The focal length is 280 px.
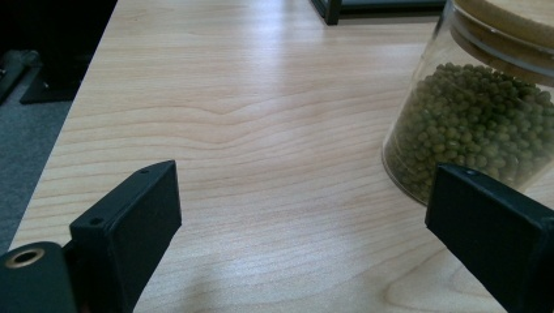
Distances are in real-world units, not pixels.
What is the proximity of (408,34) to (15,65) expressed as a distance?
166.7 centimetres

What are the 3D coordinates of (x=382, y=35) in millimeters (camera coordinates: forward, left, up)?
(248, -92, 106)

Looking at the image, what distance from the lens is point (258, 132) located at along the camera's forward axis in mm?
165

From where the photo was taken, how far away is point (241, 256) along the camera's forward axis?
0.387 feet

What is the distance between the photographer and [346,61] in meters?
0.218

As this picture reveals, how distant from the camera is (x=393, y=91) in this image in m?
0.195

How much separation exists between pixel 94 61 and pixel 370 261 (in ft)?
0.747

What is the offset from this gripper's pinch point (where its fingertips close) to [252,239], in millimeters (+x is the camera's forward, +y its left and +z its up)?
(9, 20, -28)

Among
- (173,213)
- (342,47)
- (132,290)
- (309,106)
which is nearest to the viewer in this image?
(132,290)

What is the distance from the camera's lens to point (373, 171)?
0.149 m

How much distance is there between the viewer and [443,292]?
0.110m

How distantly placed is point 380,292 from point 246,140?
0.325 ft

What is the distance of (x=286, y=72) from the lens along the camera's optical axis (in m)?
0.206

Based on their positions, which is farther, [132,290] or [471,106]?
[471,106]

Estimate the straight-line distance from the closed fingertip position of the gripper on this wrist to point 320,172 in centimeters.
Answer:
3.6

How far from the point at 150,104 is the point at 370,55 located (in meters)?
0.168

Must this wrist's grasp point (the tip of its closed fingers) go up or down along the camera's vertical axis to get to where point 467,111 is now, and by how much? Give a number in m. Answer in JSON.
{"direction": "up", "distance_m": 0.024}

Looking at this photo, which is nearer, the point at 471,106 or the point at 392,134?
the point at 471,106

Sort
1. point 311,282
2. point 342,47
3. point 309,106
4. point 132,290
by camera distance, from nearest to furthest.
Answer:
point 132,290, point 311,282, point 309,106, point 342,47

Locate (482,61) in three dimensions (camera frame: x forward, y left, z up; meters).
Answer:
(0.091, -0.066, 0.031)

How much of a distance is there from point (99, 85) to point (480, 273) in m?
0.222

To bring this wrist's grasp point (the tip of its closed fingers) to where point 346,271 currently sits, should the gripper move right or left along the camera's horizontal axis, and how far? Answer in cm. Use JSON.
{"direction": "right", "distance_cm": 1.9}

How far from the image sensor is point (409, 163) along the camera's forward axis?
0.428 ft

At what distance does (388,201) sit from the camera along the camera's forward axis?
0.137m

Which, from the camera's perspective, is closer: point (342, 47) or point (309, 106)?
point (309, 106)

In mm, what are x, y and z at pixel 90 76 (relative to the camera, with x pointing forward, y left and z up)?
(196, 130, 56)

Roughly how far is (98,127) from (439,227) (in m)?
0.177
